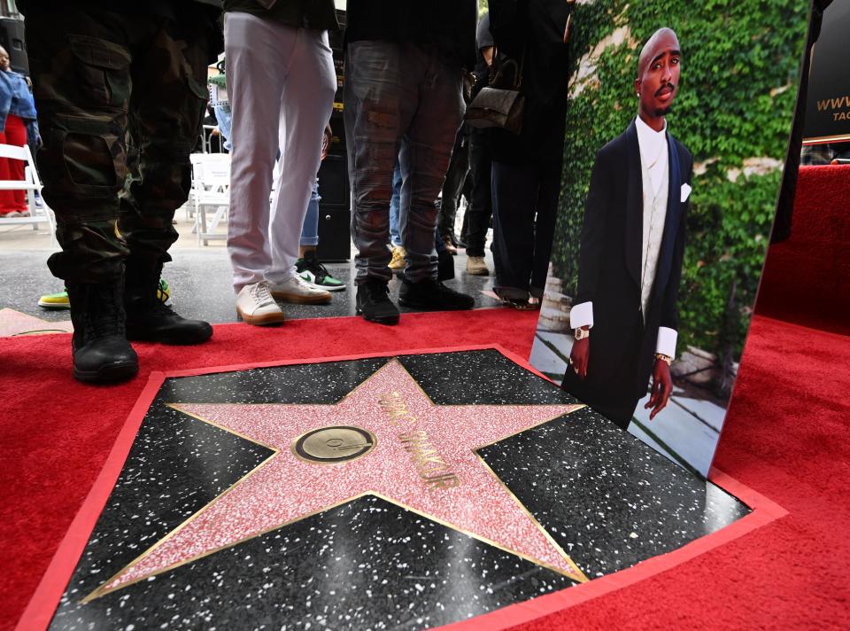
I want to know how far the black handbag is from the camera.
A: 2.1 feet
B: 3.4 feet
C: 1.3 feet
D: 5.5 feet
D
